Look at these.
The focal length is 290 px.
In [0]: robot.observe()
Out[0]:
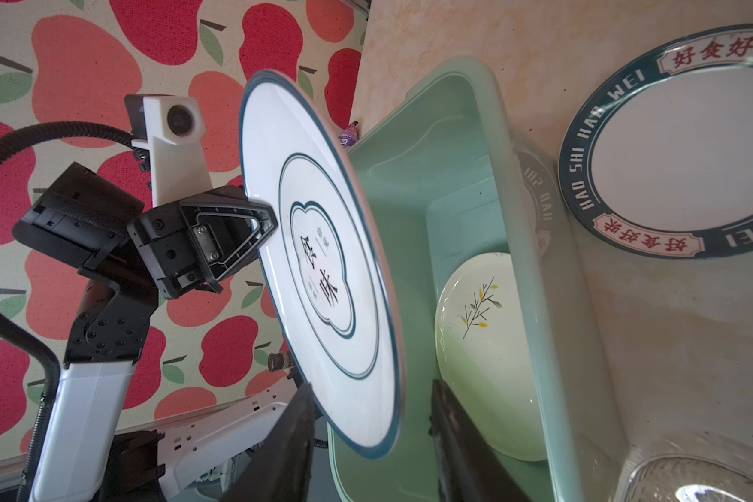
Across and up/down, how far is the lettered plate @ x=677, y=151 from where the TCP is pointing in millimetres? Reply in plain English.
In the plane perpendicular to the gripper's axis, the tool must move to align with the lettered plate @ x=677, y=151 by 277 mm to the right and 35 mm up.
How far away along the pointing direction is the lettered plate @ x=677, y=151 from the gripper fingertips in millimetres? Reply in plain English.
In the pointing direction, the distance still to close between the jaws and the lettered plate @ x=677, y=151 is 204 mm.
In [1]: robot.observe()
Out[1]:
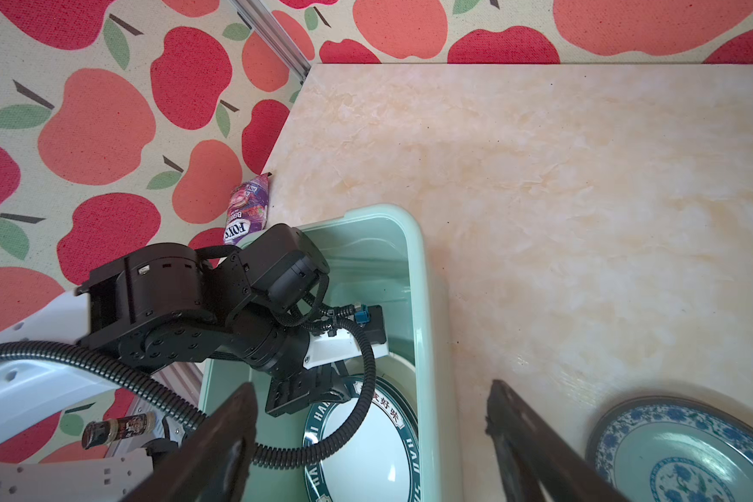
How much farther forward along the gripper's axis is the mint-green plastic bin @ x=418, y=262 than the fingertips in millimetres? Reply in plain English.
For the fingertips to be even with the mint-green plastic bin @ x=418, y=262, the arm must advance 141 mm.
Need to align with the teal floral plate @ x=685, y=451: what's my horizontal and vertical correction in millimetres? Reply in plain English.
Centering the claw on the teal floral plate @ x=685, y=451 means moving it 290 mm to the right and 196 mm down.
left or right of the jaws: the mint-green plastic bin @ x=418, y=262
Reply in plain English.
To grasp the mint-green plastic bin @ x=418, y=262, the jaws have to slide right.
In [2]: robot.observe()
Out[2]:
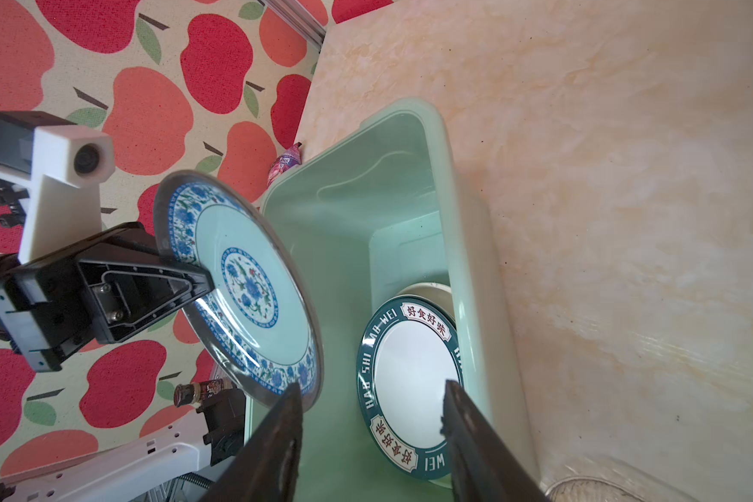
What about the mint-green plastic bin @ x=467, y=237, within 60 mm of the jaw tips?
no
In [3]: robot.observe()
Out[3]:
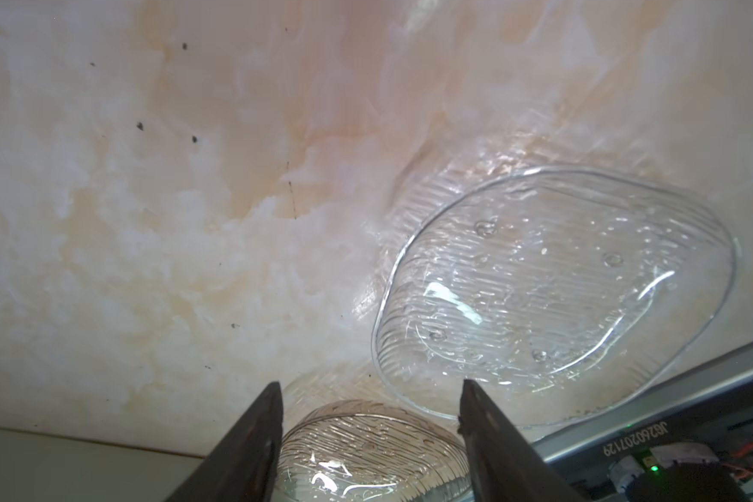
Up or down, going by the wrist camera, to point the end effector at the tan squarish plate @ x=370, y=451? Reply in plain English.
In the camera picture, the vertical way to aim at the tan squarish plate @ x=370, y=451 is down.
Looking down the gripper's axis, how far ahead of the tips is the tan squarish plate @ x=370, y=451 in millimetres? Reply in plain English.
The forward offset of the tan squarish plate @ x=370, y=451 from the gripper's fingertips along the gripper's pointing direction is 70 mm.
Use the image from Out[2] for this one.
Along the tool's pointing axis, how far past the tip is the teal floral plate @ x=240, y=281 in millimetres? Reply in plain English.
For the fingertips to be even with the teal floral plate @ x=240, y=281, the arm must advance 93 mm.
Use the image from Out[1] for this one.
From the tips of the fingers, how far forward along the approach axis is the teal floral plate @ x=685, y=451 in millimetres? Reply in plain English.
Only counting the approach direction, the teal floral plate @ x=685, y=451 is forward of the fingertip plane by 94 mm.
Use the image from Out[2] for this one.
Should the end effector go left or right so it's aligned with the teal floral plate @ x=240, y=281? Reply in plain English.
To center on the teal floral plate @ x=240, y=281, the arm must translate left.
